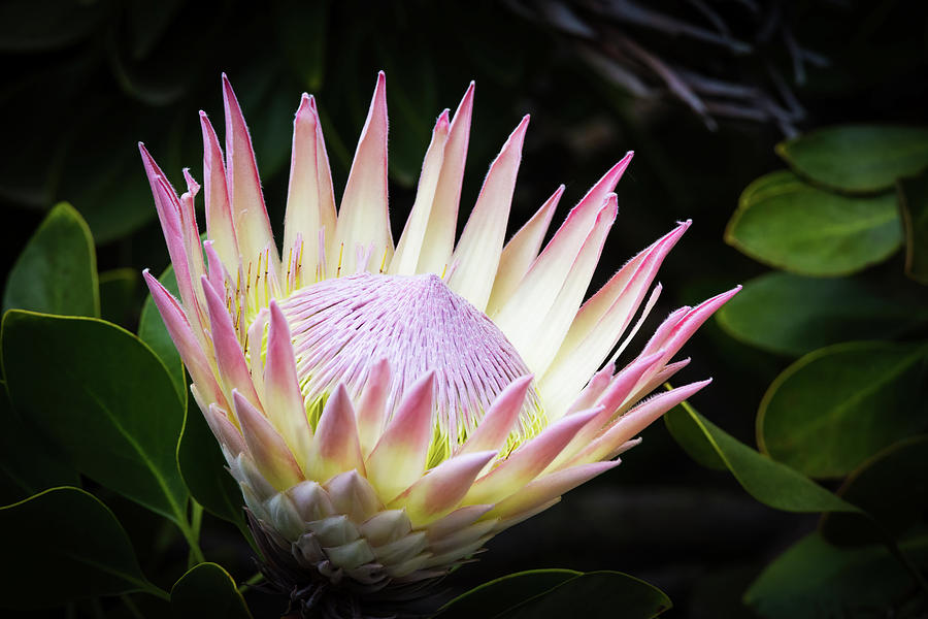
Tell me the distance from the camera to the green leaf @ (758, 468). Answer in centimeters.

About 37.1cm.

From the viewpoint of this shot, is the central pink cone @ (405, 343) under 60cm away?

Yep.

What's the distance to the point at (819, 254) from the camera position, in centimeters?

About 48.0cm.

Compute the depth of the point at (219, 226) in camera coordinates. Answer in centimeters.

About 33.4cm.

